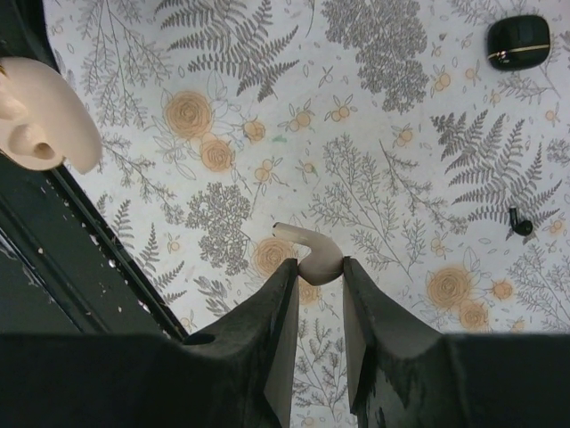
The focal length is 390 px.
1. What's the camera's distance to the spot at [264, 59]? Round it. Say it as you would aloud.
thirty-three centimetres
2. How far is the spot at [322, 311] from the spot at [440, 45]? Round it. Say it as you would aloud.
twenty-seven centimetres
3. dist the spot at [550, 83] to the spot at [264, 59]? Round it. Say it as you would aloud.
twenty-six centimetres
